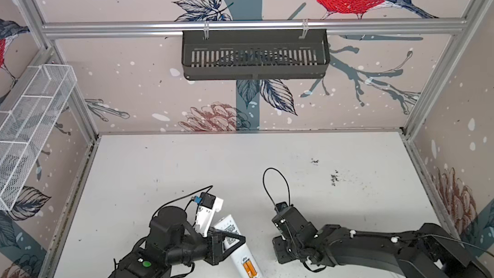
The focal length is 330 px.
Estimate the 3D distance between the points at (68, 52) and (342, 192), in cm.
97.5
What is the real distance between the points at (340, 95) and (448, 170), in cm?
41.9
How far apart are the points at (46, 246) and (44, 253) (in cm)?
2.5
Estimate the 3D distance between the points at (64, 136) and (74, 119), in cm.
9.4
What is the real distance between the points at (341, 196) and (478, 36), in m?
0.602
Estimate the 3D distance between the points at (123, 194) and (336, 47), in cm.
82.9
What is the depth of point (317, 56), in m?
0.965
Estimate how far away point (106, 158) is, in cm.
119.0
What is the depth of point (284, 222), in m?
0.754
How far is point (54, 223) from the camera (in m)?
1.057
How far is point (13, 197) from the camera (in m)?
0.696
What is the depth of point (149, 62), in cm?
109.2
